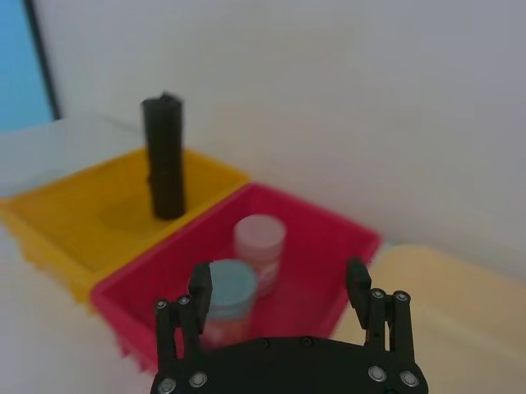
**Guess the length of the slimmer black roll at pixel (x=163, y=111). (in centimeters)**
16.7cm

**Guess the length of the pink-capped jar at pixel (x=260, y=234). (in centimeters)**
8.8cm

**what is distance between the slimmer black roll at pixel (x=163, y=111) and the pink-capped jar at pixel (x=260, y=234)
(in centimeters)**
18.0cm

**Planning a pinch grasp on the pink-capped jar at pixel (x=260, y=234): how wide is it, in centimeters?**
4.4cm

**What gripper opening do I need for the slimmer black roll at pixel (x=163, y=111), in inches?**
1.6in

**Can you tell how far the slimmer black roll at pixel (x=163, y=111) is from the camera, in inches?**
14.5in

